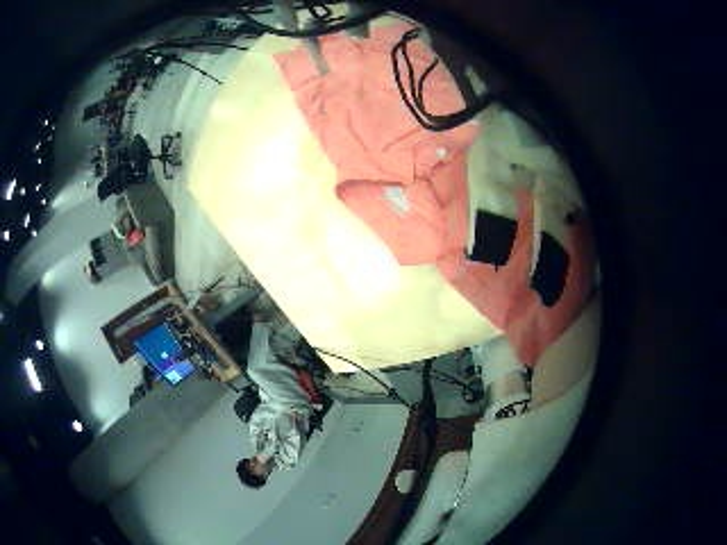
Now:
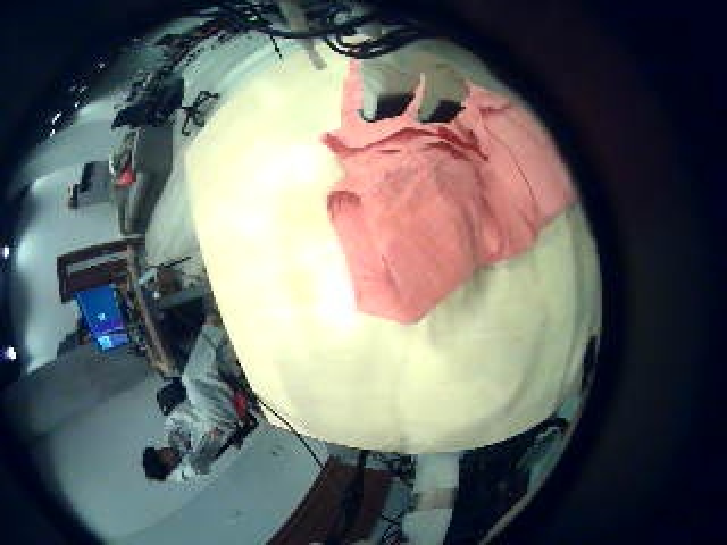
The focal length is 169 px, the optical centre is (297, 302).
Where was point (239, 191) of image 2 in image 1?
[244, 191]
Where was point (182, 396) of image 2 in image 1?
[257, 400]
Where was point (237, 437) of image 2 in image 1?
[317, 420]
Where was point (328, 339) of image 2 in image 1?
[346, 259]
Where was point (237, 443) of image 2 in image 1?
[319, 426]
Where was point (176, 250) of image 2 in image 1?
[209, 276]
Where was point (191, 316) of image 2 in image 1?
[244, 327]
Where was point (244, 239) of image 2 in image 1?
[261, 220]
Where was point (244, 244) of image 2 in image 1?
[263, 224]
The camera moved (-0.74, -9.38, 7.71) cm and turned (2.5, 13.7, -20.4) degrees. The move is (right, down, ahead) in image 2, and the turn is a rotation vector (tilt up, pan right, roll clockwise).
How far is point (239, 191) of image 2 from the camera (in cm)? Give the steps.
In image 1: (244, 191)
Lens distortion: too large to triangulate
Estimated depth ≈ 23.7 cm
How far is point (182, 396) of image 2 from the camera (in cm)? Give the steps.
In image 1: (257, 400)
Lens distortion: too large to triangulate
Estimated depth ≈ 138.5 cm
